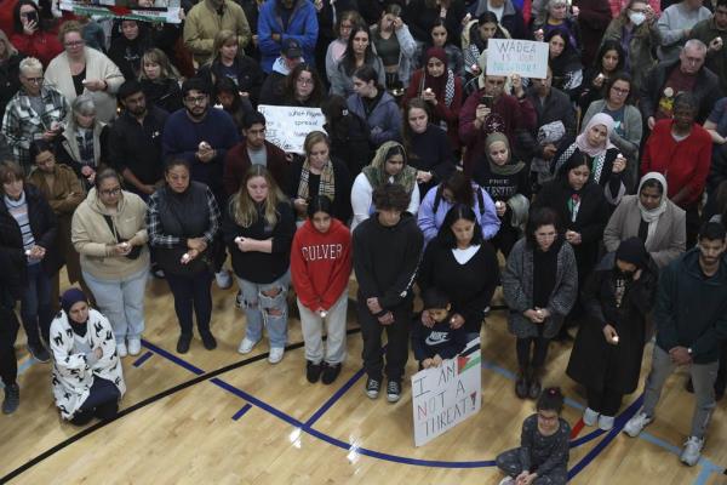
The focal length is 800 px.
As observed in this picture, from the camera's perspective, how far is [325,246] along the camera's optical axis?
5645 millimetres

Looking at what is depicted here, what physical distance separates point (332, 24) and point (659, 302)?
507 centimetres

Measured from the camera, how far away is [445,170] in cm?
646

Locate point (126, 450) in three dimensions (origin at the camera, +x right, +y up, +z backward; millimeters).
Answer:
(-1646, -1444, -5590)

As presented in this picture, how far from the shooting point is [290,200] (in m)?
6.21

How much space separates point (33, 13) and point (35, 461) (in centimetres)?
437

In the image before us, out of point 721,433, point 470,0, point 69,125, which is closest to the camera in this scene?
point 721,433

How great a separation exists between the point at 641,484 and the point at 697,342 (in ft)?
3.37

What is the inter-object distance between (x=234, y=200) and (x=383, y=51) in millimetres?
2730

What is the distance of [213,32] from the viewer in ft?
26.3

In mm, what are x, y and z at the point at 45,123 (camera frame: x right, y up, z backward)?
(-2689, 1009, -6801)

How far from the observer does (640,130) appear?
21.5ft

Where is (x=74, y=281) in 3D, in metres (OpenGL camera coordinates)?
(-2.47, -0.34, -6.89)

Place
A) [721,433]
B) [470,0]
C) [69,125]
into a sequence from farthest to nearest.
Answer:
[470,0], [69,125], [721,433]

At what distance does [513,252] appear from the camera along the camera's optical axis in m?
5.58

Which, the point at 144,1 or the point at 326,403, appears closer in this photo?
the point at 326,403

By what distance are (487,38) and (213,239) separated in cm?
341

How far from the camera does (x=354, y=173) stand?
263 inches

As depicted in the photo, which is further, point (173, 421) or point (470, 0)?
point (470, 0)

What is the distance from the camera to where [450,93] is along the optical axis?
722 cm

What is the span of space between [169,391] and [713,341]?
384 cm

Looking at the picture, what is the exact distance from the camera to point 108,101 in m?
7.23

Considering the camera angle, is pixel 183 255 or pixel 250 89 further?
pixel 250 89
